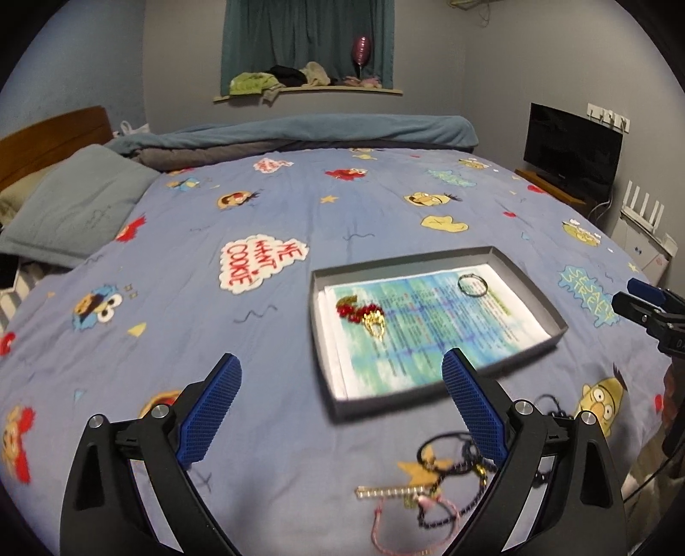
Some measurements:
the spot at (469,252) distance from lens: 0.373 meters
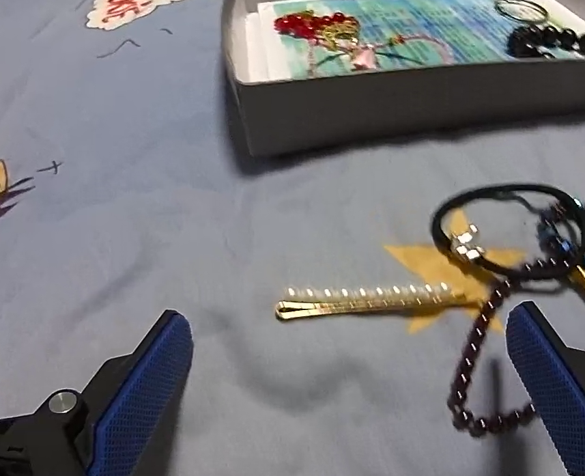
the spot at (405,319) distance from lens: 0.130 meters
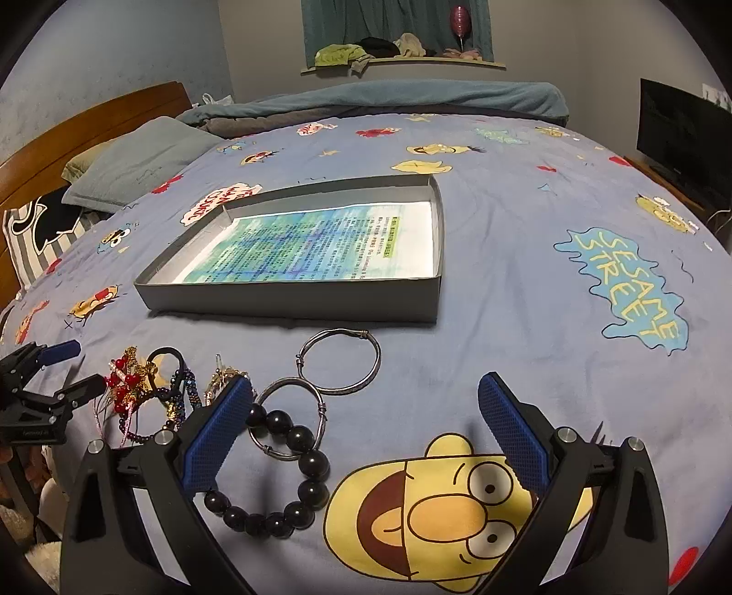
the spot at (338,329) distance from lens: 0.179 meters
